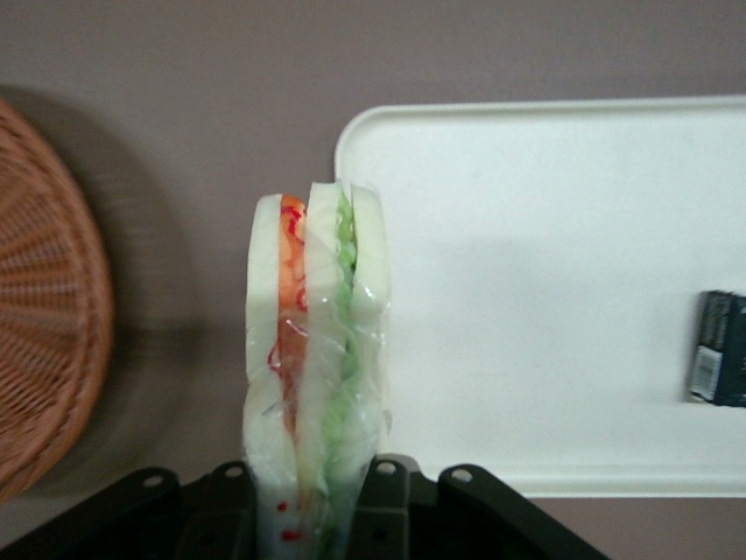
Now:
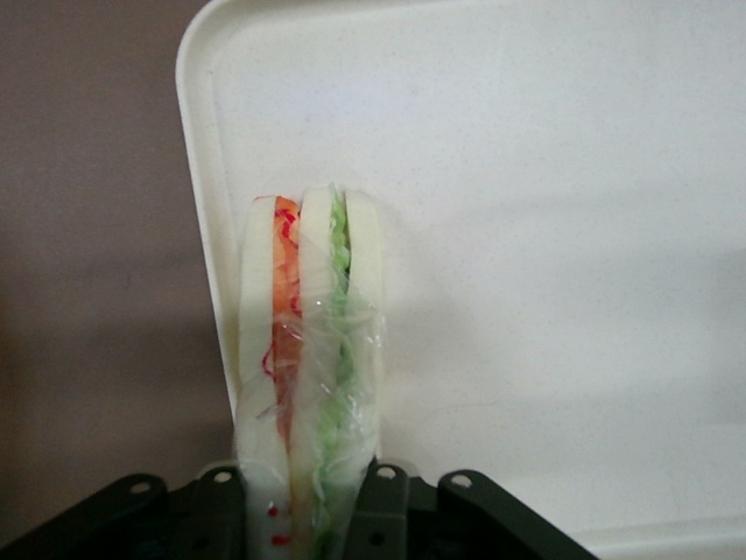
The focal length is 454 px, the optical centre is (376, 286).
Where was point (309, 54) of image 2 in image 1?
[415, 146]
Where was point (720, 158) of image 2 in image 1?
[663, 235]
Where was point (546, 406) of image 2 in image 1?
[538, 380]
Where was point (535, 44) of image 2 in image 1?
[554, 154]
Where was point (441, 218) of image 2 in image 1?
[484, 254]
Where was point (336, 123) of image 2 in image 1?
[426, 189]
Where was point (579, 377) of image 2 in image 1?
[561, 363]
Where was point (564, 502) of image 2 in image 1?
[544, 444]
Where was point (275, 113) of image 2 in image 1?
[390, 180]
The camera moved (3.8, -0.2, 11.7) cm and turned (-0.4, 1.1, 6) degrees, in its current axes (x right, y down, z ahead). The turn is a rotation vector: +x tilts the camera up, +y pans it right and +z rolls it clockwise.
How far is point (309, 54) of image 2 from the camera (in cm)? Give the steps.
Same point in image 1: (415, 146)
Lens distortion: small
With the camera's turn undone = (415, 146) rotated by (0.4, -1.1, -6) degrees = (391, 140)
Disparity in y = 140 - 54 = 86 px
Pixels from centre = 140 - 286 = -146 px
Depth = (focal length * move down - pixels from centre * move ahead) / disparity = (454 * (-0.2) - (-146) * 11.7) / 86 = (-90.8 - (-1708.2)) / 86 = 1617.4 / 86 = 18.8 cm
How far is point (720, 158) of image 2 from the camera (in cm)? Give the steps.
Same point in image 1: (663, 235)
Lens distortion: small
With the camera's turn undone = (663, 235) rotated by (0.4, -1.1, -6) degrees = (644, 203)
Disparity in x = 644 - 720 = -76 px
Pixels from centre = 644 - 376 = 268 px
Depth = (focal length * move right - pixels from centre * move ahead) / disparity = (454 * 3.8 - 268 * 11.7) / (-76) = (1725.2 - 3135.6) / (-76) = -1410.4 / (-76) = 18.6 cm
